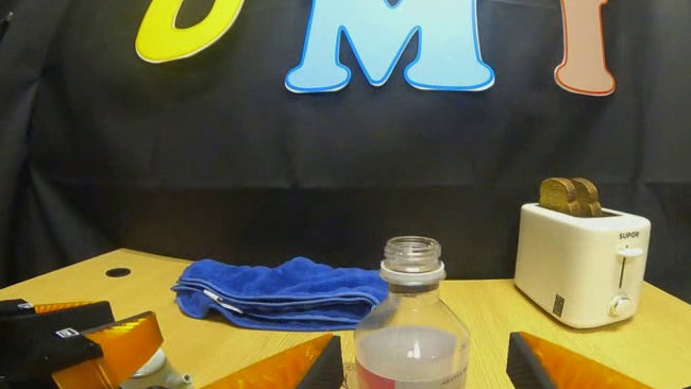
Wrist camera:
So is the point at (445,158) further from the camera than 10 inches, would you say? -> Yes.
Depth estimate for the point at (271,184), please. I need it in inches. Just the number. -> 24
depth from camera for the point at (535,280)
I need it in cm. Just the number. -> 43
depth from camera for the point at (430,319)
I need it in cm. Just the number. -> 15
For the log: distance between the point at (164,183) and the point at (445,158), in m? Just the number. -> 0.57
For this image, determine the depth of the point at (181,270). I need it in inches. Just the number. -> 25
